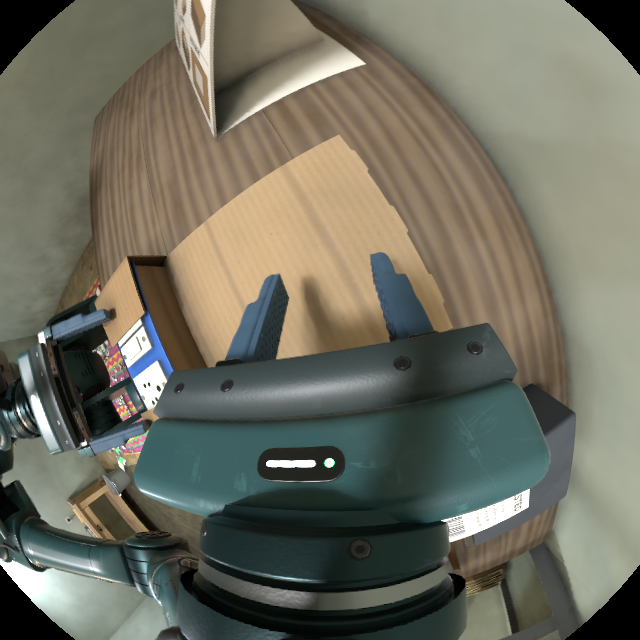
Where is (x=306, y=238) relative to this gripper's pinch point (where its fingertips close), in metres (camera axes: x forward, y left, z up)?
(0.048, 0.016, 0.042)

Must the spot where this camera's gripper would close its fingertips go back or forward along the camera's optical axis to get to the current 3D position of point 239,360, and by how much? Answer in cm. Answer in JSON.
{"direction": "back", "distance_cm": 6.0}

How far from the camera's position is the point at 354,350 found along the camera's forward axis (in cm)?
6.6

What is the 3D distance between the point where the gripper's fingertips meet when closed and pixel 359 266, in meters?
0.05

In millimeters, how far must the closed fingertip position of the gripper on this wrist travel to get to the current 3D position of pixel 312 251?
59

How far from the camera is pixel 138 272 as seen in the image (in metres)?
0.19

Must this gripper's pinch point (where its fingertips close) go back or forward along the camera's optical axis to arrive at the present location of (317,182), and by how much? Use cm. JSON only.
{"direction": "forward", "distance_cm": 4.0}

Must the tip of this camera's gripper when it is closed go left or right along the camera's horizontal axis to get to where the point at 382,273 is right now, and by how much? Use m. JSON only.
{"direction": "right", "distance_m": 0.027}

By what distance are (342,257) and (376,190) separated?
0.07 m

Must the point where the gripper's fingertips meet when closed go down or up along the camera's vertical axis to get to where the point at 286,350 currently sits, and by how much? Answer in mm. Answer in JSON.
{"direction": "down", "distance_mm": 54}

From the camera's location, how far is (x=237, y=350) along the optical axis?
0.10m

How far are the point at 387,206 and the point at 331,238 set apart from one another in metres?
0.06

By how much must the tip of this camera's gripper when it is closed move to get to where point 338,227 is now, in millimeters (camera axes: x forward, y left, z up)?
(42, -11, 50)

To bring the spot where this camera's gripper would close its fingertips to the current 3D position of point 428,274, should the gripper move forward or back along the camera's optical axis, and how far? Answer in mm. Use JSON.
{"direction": "forward", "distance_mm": 32}

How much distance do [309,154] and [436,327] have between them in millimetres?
191

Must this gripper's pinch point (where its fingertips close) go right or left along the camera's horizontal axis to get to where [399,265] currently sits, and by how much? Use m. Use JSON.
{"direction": "right", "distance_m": 0.060}

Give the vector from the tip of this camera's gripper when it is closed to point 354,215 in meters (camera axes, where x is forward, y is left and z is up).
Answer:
(0.038, -0.024, 0.060)

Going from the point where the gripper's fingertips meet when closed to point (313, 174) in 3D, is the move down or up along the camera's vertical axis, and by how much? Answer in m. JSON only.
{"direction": "up", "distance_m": 0.103}

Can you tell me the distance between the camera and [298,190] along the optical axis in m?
0.20

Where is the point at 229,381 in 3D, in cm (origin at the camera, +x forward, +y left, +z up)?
(6.8, 2.7, -1.9)
